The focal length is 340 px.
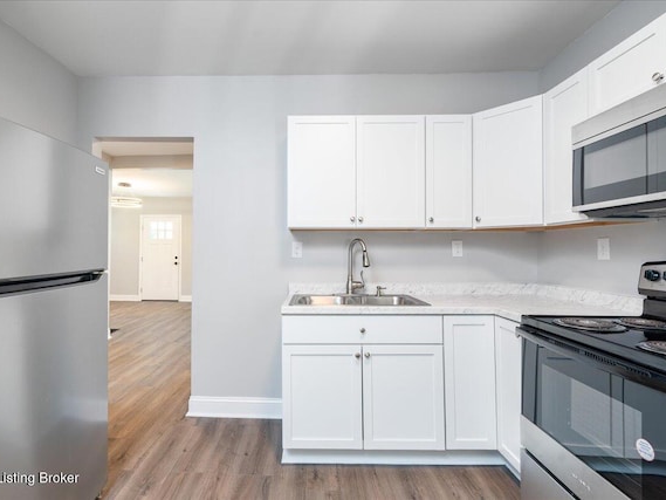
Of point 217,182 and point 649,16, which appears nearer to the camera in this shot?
point 649,16

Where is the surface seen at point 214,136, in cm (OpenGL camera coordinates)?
(-90, 86, -256)

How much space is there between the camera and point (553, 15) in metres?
1.99

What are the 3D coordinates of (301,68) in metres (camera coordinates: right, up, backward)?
(-0.23, 1.31, -2.47)

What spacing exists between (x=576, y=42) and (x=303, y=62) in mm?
1746

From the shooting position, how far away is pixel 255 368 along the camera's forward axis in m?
2.54

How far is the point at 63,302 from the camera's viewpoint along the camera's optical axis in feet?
4.18

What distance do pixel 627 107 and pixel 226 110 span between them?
2.33 meters

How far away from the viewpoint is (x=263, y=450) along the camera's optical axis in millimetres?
2072

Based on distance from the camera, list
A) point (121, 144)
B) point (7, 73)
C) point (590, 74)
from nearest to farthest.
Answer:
point (590, 74) → point (7, 73) → point (121, 144)

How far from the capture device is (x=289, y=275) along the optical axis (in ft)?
8.40

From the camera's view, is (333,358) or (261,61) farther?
(261,61)

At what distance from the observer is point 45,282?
119 cm

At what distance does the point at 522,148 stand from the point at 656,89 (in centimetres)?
82

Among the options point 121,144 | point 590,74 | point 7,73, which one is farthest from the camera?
point 121,144

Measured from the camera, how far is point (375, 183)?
2.24 m

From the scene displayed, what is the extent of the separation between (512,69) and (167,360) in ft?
13.8

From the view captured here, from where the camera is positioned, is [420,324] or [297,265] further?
[297,265]

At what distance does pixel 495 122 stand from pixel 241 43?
167 centimetres

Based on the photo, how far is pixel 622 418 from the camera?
3.57ft

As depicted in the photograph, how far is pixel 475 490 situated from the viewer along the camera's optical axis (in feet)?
5.79

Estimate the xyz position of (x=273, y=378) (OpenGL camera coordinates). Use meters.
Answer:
(-0.45, -0.96, -2.53)

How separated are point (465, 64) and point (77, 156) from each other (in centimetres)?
246
